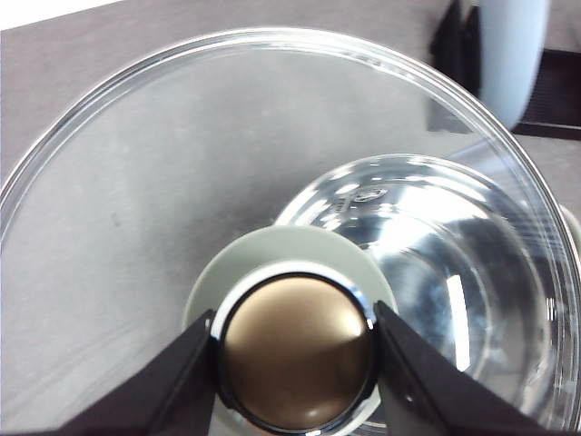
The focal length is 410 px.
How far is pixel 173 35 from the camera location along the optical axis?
20.76 inches

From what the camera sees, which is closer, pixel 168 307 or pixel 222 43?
pixel 222 43

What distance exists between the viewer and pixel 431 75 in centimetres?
17.1

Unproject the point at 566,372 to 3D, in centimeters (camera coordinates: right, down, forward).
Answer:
(10.7, 6.3, 16.7)

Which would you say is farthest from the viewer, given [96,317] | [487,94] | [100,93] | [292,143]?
[292,143]

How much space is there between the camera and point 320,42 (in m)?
0.17

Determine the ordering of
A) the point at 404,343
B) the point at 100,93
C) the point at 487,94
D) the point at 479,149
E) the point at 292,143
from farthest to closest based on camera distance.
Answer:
the point at 292,143, the point at 487,94, the point at 479,149, the point at 100,93, the point at 404,343

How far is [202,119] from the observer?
1.621 feet

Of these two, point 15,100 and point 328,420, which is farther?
point 15,100

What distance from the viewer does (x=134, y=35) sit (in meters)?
0.53

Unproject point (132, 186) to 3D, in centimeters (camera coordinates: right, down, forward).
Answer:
(-19.2, -3.5, 46.7)

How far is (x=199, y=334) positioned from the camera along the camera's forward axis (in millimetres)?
106

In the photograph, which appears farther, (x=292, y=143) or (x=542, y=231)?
(x=292, y=143)

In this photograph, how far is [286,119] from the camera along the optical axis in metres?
0.50

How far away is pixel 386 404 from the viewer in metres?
0.11

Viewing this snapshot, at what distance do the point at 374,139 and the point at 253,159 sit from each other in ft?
0.48

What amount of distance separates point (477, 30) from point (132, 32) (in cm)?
41.0

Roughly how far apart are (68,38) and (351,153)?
1.269 feet

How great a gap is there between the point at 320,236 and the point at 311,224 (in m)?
0.16

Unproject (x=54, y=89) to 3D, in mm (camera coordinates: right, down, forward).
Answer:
(-300, -155, 503)

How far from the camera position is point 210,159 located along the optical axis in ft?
1.57

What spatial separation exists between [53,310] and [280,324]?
41.3cm

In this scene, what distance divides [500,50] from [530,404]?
0.30 m
